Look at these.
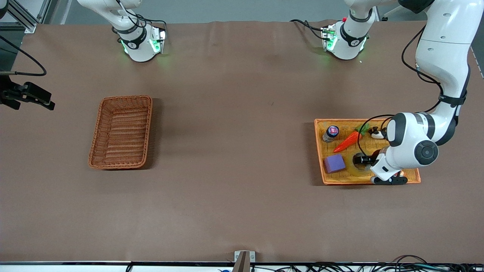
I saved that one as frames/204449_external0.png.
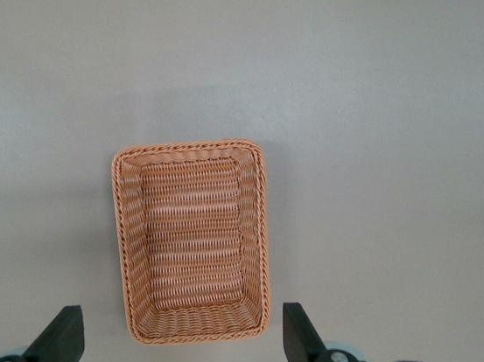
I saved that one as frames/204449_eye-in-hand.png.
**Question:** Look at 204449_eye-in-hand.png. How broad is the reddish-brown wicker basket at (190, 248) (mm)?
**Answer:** 240

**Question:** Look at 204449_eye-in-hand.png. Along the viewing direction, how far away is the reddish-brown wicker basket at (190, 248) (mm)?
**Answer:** 616

